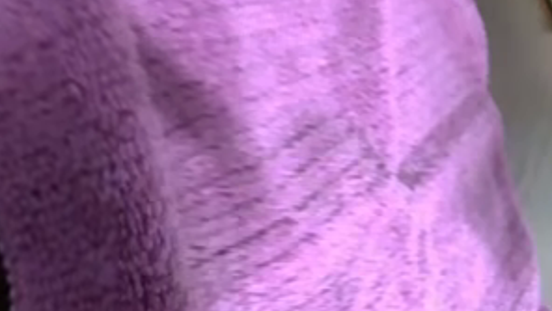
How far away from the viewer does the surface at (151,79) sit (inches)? roughly 5.1in
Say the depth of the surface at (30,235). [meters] roughly 0.101m
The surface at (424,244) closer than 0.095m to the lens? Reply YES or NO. NO
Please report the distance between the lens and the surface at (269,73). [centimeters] roughly 16.5cm
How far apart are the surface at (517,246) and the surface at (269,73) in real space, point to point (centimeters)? roughly 20.5cm
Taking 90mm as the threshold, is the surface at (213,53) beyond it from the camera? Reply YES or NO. YES
